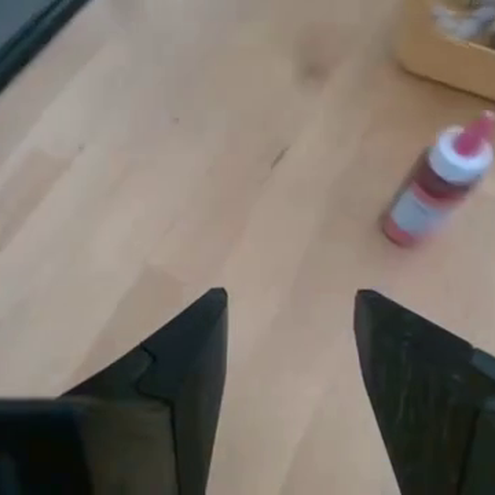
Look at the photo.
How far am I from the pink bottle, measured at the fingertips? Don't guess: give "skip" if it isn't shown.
7.1 inches.

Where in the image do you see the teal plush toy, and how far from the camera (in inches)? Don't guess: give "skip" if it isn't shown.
skip

